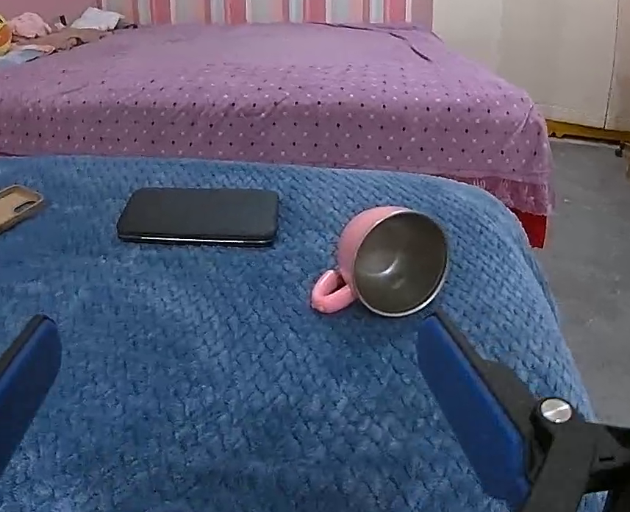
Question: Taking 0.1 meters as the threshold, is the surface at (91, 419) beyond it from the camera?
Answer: Yes.

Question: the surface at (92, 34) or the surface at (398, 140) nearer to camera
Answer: surface at (398, 140)

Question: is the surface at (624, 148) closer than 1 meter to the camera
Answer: No.

